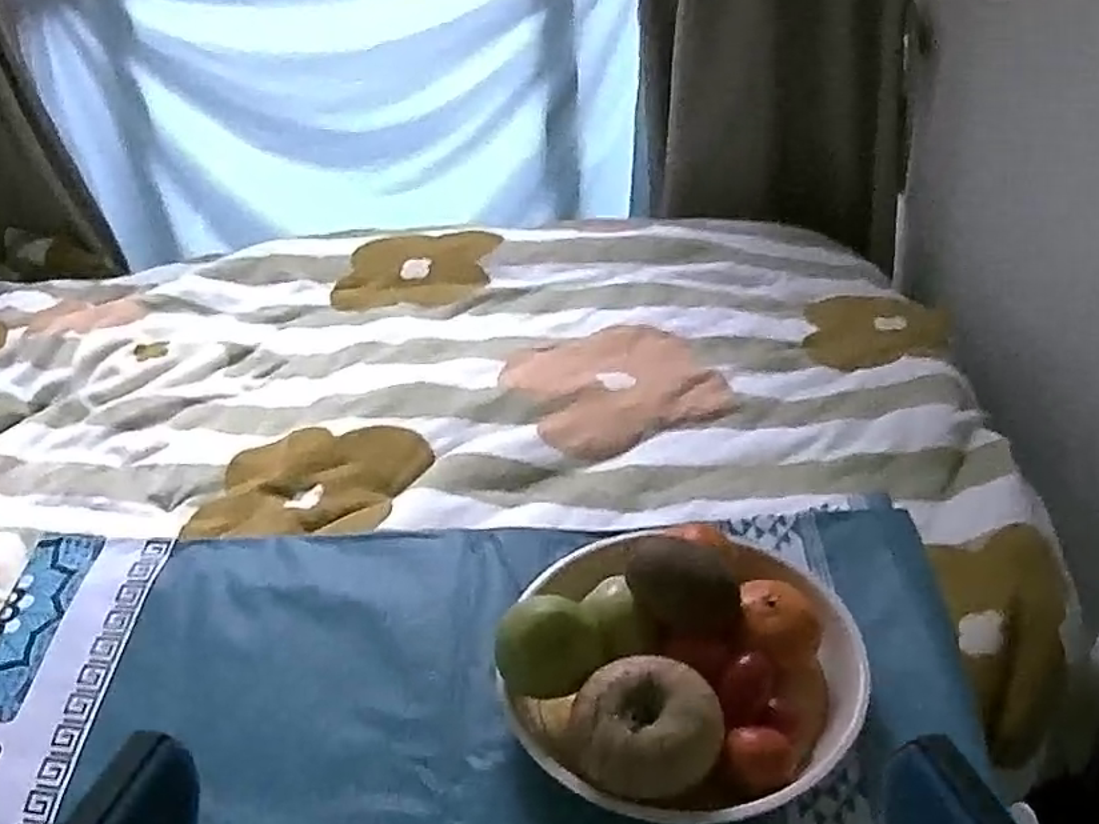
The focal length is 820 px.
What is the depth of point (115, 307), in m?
1.239
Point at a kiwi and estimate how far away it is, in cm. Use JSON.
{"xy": [683, 583], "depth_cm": 40.1}
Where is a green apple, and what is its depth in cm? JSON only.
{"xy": [550, 643], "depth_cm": 39.1}
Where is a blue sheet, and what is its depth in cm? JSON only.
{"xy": [439, 76], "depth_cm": 148.1}
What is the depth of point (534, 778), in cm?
40.8
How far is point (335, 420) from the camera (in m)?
0.997
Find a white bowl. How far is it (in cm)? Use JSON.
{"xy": [580, 570], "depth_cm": 48.3}
